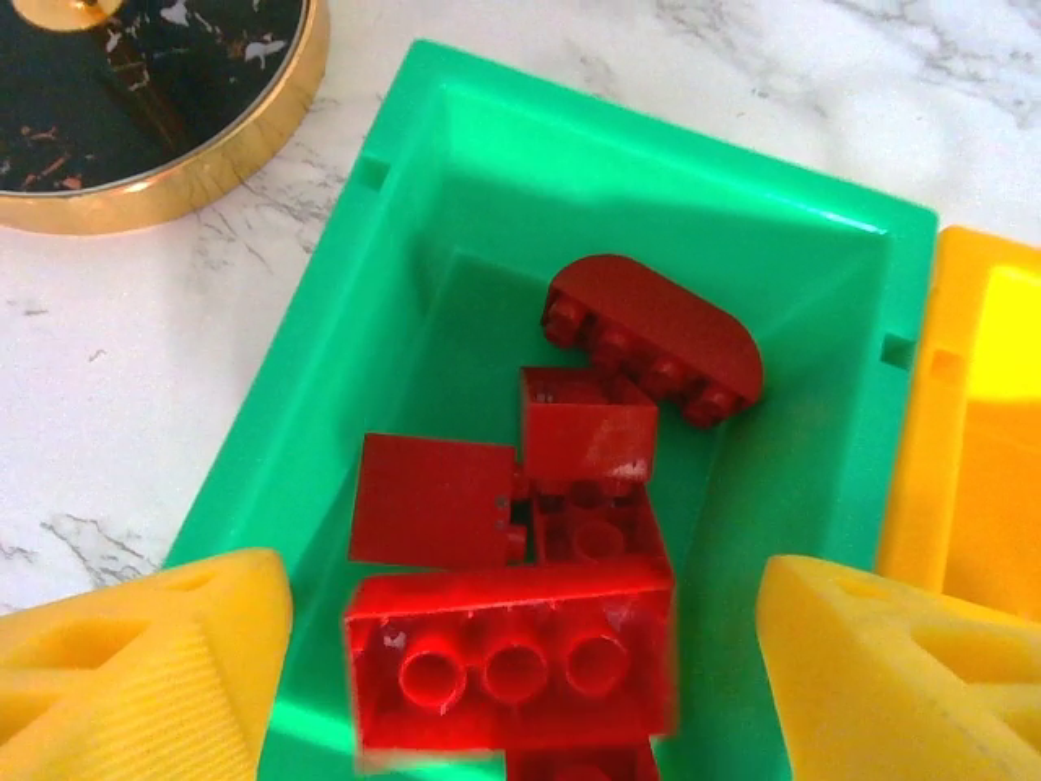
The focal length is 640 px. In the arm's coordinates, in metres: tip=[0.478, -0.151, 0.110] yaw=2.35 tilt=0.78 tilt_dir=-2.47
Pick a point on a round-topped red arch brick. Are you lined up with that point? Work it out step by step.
Round-topped red arch brick: pixel (651, 334)
Going straight down, the gripper lands at: (499, 574)
Offset right in the picture ≈ 0.039 m
Offset up in the picture ≈ 0.061 m
Picture right, in the arm's axes = (cos(yaw), sin(yaw)) = (cos(2.35), sin(2.35)) = (-0.703, 0.711)
Picture up, in the arm's axes = (-sin(yaw), cos(yaw)) = (-0.711, -0.703)
Move = offset right * picture right + offset up * picture up = 0.039 * (-0.703, 0.711) + 0.061 * (-0.711, -0.703) = (-0.071, -0.015) m
New position = tip + move = (0.478, -0.151) + (-0.071, -0.015) = (0.407, -0.166) m
Distance to move = sqrt((-0.071)^2 + (-0.015)^2) = 0.073 m
Lined up (within 0.02 m)? 0.073 >= 0.02, so no
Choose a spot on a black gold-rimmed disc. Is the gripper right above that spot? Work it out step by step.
Black gold-rimmed disc: pixel (147, 82)
Going straight down, the gripper lands at: (499, 574)
Offset right in the picture ≈ -0.112 m
Offset up in the picture ≈ 0.144 m
Picture right, in the arm's axes = (cos(yaw), sin(yaw)) = (cos(2.35), sin(2.35)) = (-0.703, 0.711)
Picture up, in the arm's axes = (-sin(yaw), cos(yaw)) = (-0.711, -0.703)
Move = offset right * picture right + offset up * picture up = -0.112 * (-0.703, 0.711) + 0.144 * (-0.711, -0.703) = (-0.024, -0.181) m
New position = tip + move = (0.478, -0.151) + (-0.024, -0.181) = (0.454, -0.332) m
Distance to move = sqrt((-0.024)^2 + (-0.181)^2) = 0.183 m
Lined up (within 0.02 m)? 0.183 >= 0.02, so no
